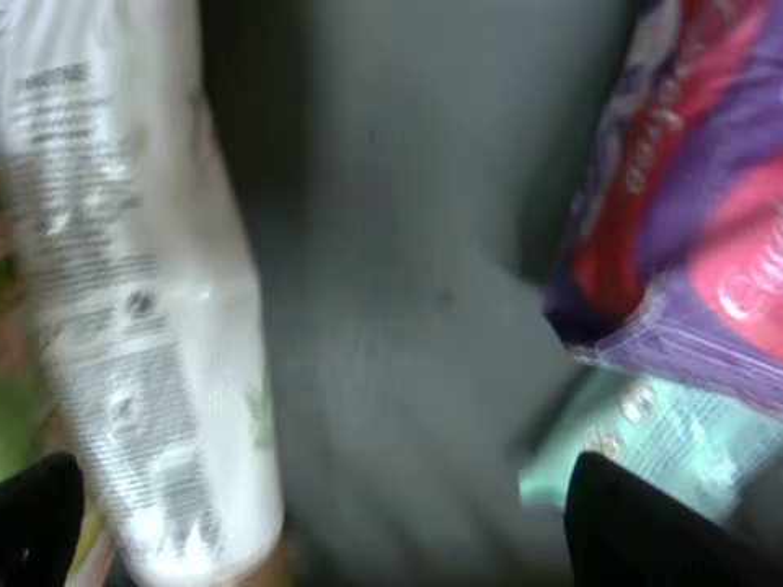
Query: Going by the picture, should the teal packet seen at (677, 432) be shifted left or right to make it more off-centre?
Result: Right.
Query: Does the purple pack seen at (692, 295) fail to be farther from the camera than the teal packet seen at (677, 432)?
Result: Yes.
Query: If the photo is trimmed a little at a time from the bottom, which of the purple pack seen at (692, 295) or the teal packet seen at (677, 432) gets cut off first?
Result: The teal packet.
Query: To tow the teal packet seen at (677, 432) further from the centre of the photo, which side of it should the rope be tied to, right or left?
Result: Right.
